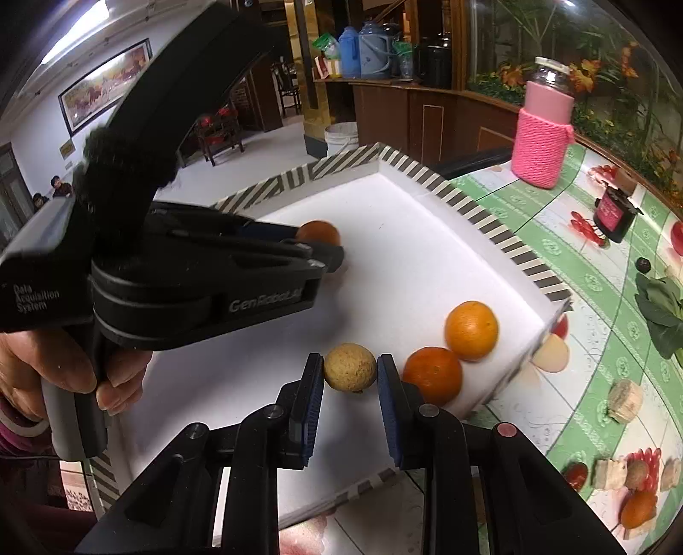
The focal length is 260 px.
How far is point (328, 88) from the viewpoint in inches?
55.82

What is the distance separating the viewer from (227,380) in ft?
0.473

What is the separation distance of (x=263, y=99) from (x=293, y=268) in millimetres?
3696

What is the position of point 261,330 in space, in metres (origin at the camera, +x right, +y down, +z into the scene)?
(-0.057, 0.024, 0.163)

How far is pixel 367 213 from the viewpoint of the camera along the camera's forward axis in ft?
0.723

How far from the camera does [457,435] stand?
0.208ft

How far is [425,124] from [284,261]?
134.0cm

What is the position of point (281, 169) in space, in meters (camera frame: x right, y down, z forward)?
(-0.566, -1.045, 1.983)

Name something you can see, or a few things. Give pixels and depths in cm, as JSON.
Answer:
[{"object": "small tan round fruit", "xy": [350, 367], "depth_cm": 10.7}]

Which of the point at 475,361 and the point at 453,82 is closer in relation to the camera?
the point at 475,361

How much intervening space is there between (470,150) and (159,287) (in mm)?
1386

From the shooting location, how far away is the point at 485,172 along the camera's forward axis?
286mm

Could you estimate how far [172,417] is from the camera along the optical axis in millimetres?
129

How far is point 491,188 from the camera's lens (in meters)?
0.263

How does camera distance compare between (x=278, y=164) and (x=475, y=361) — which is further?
(x=278, y=164)

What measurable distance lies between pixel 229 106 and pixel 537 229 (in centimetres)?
331.4

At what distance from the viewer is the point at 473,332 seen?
0.125m

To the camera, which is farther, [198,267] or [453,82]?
[453,82]
